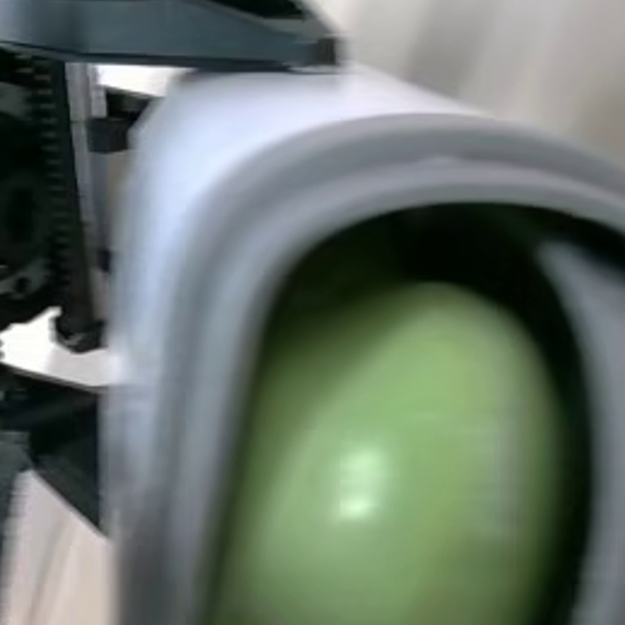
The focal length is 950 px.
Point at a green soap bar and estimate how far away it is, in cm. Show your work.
Location: (396, 493)
Edge pixels: (229, 520), (547, 582)
Span in the image = √((547 − 229)² + (582 − 520)²) = 324 px
Real span ≈ 2.3 cm
Depth = focal length × real span / span in the image = 950 × 2.3 / 324 = 6.7 cm
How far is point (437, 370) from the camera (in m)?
0.065
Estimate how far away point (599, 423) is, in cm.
6.4
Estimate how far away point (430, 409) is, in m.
0.064
